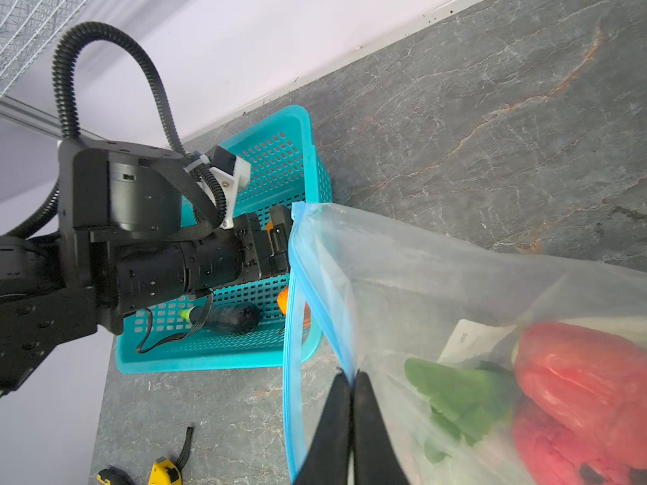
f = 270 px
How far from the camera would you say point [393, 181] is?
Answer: 34.3 cm
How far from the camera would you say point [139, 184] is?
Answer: 19.5 cm
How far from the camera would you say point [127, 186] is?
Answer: 19.3 cm
